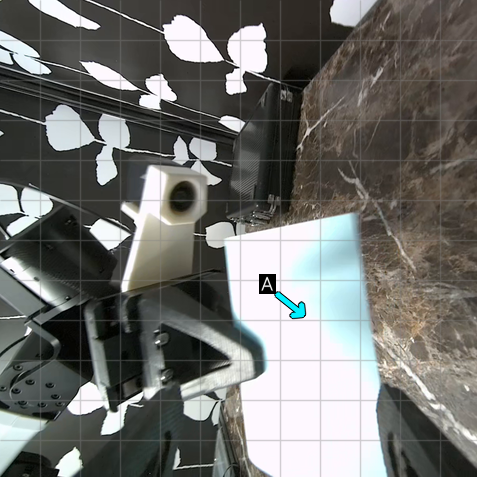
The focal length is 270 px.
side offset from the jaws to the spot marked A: Right 1.1 centimeters.
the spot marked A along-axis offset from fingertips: 3.4 centimeters.
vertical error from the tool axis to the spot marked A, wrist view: Up 0.7 centimeters.
